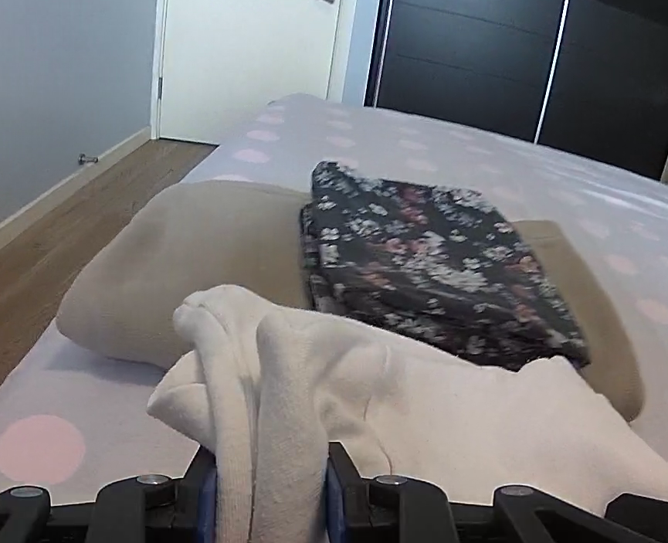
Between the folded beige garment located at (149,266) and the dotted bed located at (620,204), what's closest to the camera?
the folded beige garment
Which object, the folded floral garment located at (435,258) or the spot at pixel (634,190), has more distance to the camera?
the spot at pixel (634,190)
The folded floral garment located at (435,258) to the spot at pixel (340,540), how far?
0.456 metres
